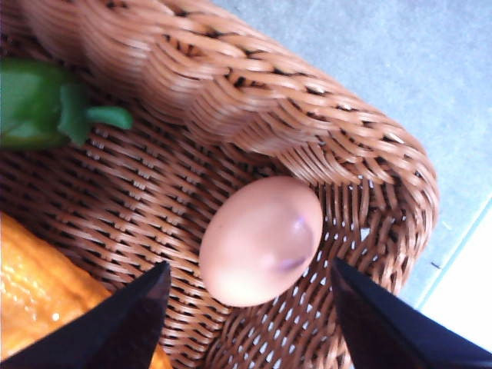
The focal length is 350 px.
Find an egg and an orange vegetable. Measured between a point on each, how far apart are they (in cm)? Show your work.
Egg: at (261, 240), depth ≈ 13.4 cm
Orange vegetable: at (46, 300), depth ≈ 12.3 cm
Gap across the image ≈ 7.8 cm
Depth gap = 13.4 - 12.3 = 1.1 cm
Total distance = √(gap across the image² + depth gap²) = √(7.8² + 1.1²) = 7.9 cm
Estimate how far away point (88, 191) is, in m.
0.154
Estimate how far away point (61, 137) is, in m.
0.118
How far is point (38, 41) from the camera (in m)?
0.133
